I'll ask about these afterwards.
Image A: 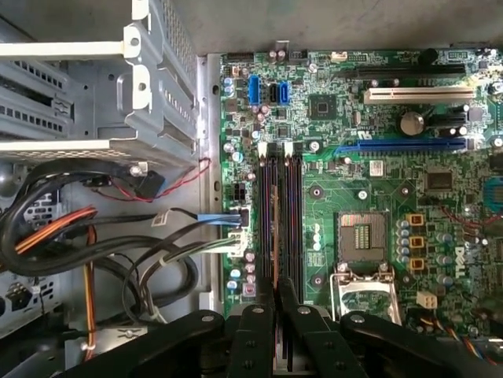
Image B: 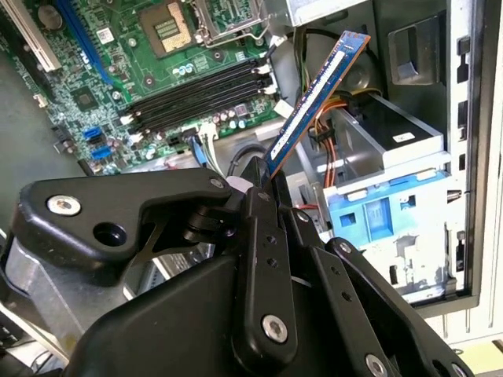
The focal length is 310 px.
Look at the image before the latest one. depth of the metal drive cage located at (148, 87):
12 cm
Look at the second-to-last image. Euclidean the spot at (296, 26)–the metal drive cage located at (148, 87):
15 cm
